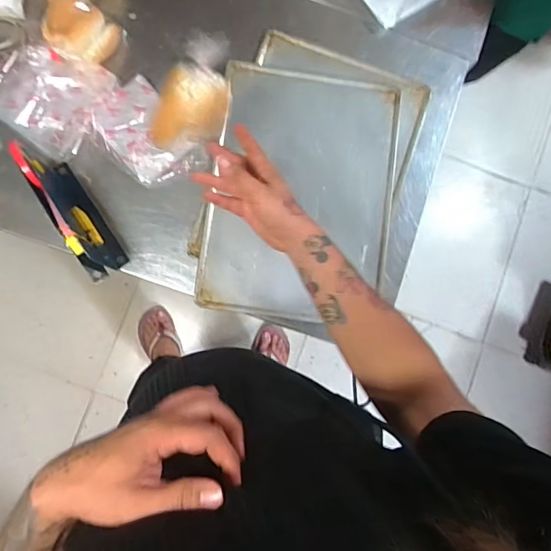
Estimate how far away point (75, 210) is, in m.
0.693
